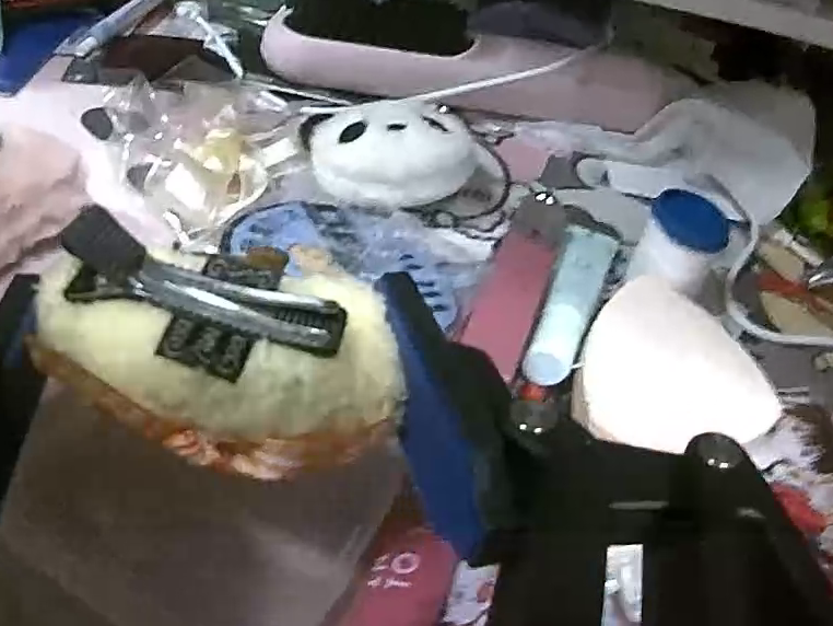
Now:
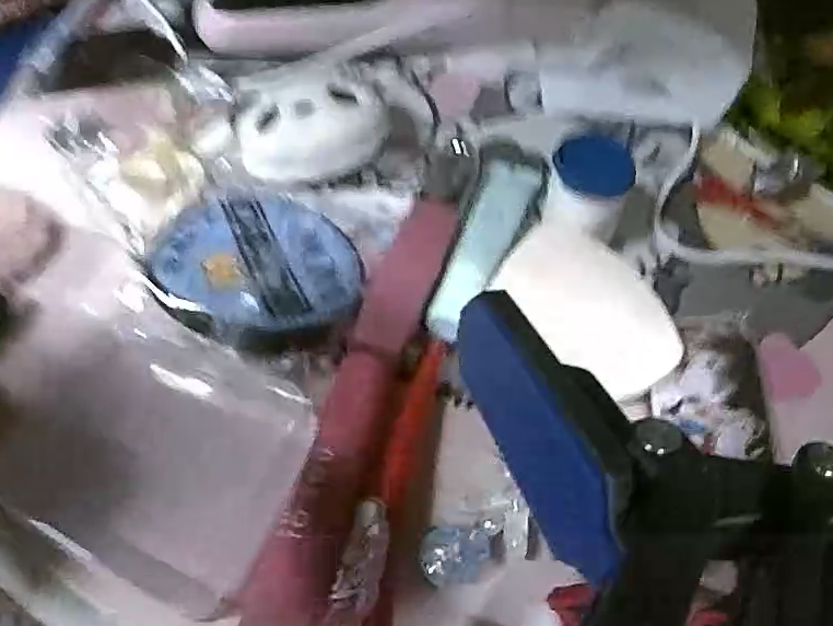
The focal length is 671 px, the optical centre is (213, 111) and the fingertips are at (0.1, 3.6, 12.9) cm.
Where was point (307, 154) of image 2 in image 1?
[395, 174]
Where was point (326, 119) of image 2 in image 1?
[421, 142]
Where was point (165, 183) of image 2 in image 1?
[230, 178]
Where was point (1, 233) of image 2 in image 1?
[34, 186]
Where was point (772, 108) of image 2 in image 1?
[819, 217]
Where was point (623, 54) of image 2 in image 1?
[685, 148]
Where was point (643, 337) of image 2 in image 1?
[743, 396]
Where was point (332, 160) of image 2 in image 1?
[420, 185]
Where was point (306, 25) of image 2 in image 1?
[384, 64]
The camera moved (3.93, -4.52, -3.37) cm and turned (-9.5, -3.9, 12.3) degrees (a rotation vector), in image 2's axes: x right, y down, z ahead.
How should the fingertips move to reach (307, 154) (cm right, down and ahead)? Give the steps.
In image 1: (395, 174)
Lens distortion: small
Corrected for the turn = (395, 174) rotated by (9.5, 3.9, -12.3) degrees = (443, 17)
Shift in y = 17 - 154 = -137 px
Pixels from centre = 17 - 111 = -94 px
Depth = (focal length * move down - pixels from centre * move ahead) / shift = (671 * (-4.52) - (-94) * (-3.37)) / (-137) = (-3032.92 - 316.78) / (-137) = -3349.7 / (-137) = 24.5 cm
Right of the camera = (x - centre x) * depth / focal length = (307 - 213) * 24.5 / 671 = 3.4 cm
Down from the camera = (y - centre y) * depth / focal length = (154 - 111) * 24.5 / 671 = 1.6 cm
Offset = (right, down, depth) - fingertips = (3.4, 1.6, 24.5) - (0.1, 3.6, 12.9) = (3.3, -2.0, 11.6) cm
Between the fingers? no
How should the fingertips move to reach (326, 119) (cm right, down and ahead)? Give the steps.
In image 1: (421, 142)
Lens distortion: small
Corrected for the turn = (421, 142) rotated by (9.5, 3.9, -12.3) degrees = (465, -21)
Shift in y = -21 - 119 = -140 px
Pixels from centre = -21 - 111 = -132 px
Depth = (focal length * move down - pixels from centre * move ahead) / shift = (671 * (-4.52) - (-132) * (-3.37)) / (-140) = (-3032.92 - 444.84) / (-140) = -3477.76 / (-140) = 24.8 cm
Right of the camera = (x - centre x) * depth / focal length = (326 - 213) * 24.8 / 671 = 4.2 cm
Down from the camera = (y - centre y) * depth / focal length = (119 - 111) * 24.8 / 671 = 0.3 cm
Offset = (right, down, depth) - fingertips = (4.2, 0.3, 24.8) - (0.1, 3.6, 12.9) = (4.1, -3.3, 11.9) cm
Between the fingers? no
